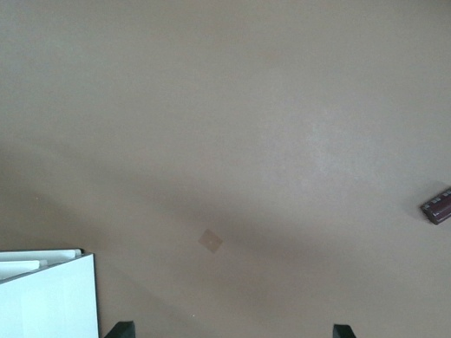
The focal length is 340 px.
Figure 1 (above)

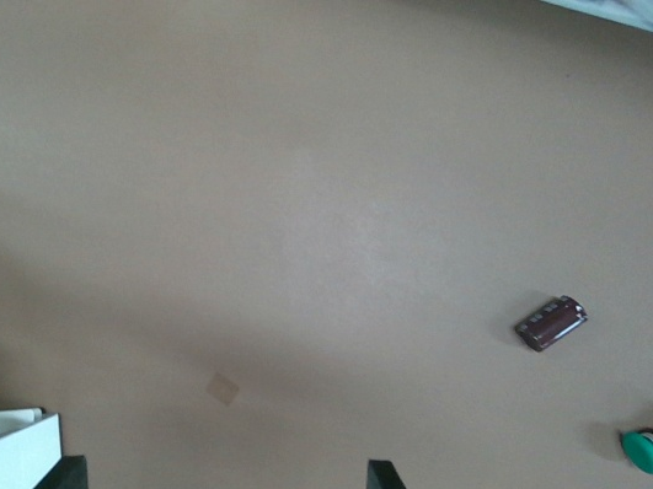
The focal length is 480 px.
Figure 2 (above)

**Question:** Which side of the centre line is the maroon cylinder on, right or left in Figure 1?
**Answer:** right

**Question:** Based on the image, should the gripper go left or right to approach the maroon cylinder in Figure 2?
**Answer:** right

